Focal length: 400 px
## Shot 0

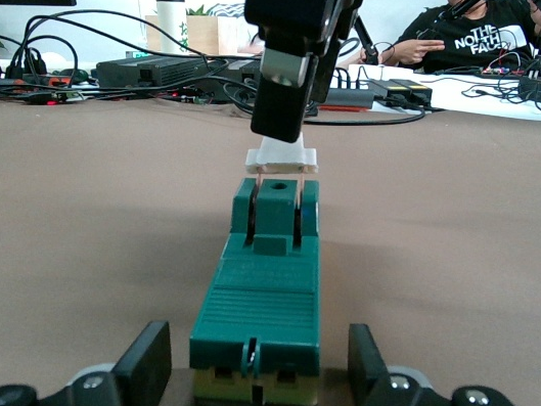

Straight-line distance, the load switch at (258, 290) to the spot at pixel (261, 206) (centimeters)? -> Approx. 4.7 cm
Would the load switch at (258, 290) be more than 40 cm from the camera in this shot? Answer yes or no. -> No
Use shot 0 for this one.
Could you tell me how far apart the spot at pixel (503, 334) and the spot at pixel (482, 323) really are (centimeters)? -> Approx. 1.0 cm
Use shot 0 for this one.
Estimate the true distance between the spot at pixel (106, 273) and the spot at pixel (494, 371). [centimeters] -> Approx. 18.9 cm
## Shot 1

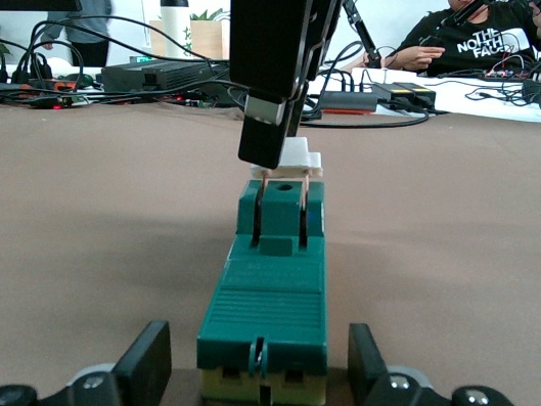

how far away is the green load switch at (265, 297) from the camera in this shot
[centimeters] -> Approx. 15.0 cm
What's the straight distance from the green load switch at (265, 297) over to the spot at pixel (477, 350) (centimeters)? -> Approx. 9.3 cm
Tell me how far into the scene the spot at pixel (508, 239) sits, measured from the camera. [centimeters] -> Approx. 24.4 cm
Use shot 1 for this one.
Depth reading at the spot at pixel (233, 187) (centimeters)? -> Approx. 32.8 cm
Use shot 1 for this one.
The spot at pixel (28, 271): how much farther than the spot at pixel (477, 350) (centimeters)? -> Approx. 5.9 cm
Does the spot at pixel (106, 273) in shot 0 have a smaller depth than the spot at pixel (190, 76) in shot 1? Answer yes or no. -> Yes
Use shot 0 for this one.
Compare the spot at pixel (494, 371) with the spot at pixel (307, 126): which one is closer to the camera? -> The spot at pixel (494, 371)
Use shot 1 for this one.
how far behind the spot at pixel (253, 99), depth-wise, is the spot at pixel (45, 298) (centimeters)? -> Approx. 2.8 cm
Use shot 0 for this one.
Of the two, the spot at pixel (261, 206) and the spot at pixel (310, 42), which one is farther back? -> The spot at pixel (261, 206)
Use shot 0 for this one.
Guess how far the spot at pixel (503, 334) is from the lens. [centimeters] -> Approx. 16.8 cm
